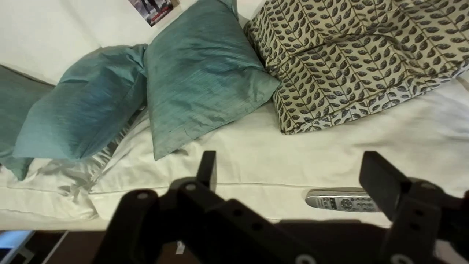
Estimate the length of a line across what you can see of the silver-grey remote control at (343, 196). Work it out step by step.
Actual span: about 4.8 cm
Endpoints: (342, 210), (344, 187)
Apparent span = sqrt((344 - 342)^2 + (210 - 187)^2) = 23 px
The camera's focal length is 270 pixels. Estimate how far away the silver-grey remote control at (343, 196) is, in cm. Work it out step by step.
Depth = focal length * actual span / apparent span = 270 * 4.8 / 23 = 56.3 cm
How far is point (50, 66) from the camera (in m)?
1.022
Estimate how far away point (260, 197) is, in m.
0.679
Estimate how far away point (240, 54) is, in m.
0.700
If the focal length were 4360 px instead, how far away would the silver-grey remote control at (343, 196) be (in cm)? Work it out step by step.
Depth = focal length * actual span / apparent span = 4360 * 4.8 / 23 = 909.9 cm
